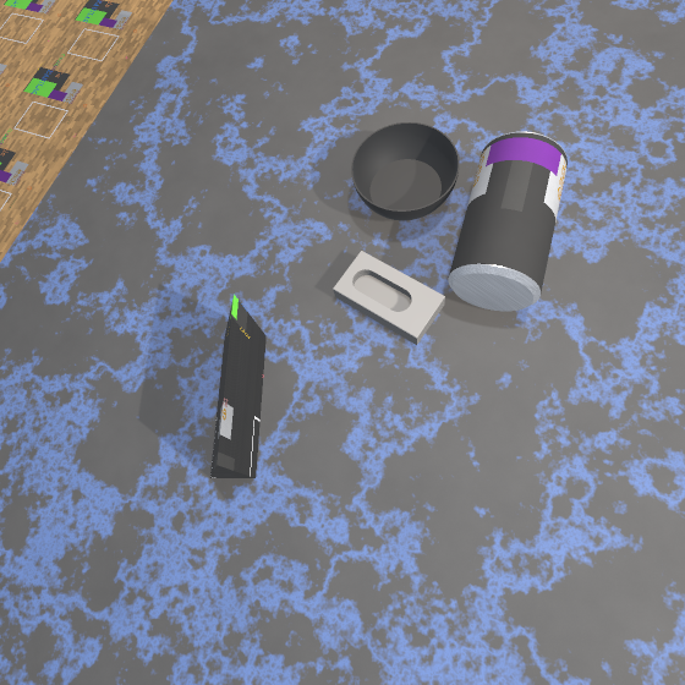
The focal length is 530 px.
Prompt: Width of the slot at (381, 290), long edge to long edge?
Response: 2.0 cm

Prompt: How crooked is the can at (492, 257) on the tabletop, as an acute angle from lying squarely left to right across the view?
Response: 73°

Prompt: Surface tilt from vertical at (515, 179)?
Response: 84°

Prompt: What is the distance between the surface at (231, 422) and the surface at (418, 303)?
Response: 16.7 cm

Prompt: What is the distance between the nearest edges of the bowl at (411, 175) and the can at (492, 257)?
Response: 1.3 cm

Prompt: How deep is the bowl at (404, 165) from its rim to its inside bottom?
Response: 3.1 cm

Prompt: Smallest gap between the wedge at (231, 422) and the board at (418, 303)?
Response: 6.5 cm

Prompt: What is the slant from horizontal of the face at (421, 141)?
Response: 69°

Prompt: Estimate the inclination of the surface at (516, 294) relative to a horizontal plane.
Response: 90°

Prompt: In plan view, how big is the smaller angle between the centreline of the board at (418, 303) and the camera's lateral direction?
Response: 35°

